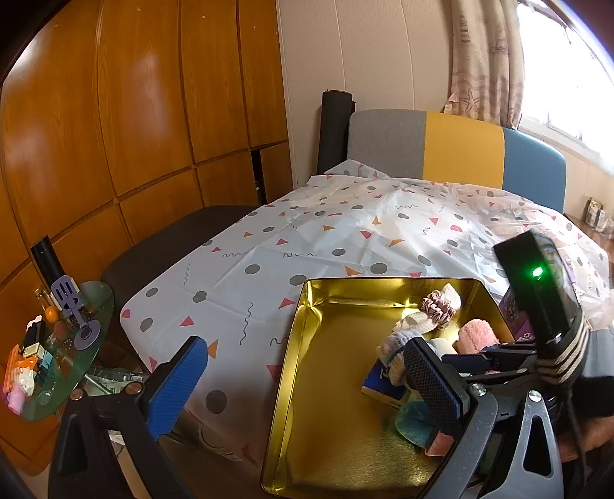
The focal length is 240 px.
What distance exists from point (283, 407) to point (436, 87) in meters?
1.431

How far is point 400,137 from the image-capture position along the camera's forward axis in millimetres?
890

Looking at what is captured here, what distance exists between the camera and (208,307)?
378 millimetres

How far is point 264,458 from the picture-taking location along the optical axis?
0.140 m

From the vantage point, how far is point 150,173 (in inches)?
27.76

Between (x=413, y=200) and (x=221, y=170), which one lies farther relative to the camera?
(x=221, y=170)

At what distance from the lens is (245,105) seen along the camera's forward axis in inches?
39.67

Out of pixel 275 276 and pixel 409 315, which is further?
pixel 275 276

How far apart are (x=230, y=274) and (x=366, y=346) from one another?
299mm

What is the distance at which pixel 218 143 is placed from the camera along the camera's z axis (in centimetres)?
96.0

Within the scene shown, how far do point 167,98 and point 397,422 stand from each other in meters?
1.136

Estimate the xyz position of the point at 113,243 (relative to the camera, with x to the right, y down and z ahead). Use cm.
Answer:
(-67.8, -8.4, 62.5)

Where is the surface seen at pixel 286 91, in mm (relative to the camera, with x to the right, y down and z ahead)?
(-123, -1160, 1227)

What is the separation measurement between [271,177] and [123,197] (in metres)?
0.895

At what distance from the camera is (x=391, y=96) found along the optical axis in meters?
0.973

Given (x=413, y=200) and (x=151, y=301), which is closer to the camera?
(x=151, y=301)

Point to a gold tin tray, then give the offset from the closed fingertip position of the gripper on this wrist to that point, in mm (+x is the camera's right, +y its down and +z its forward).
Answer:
(330, 384), offset (29, 100, 117)

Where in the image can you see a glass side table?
(58,353)

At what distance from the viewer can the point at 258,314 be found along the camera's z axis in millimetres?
357
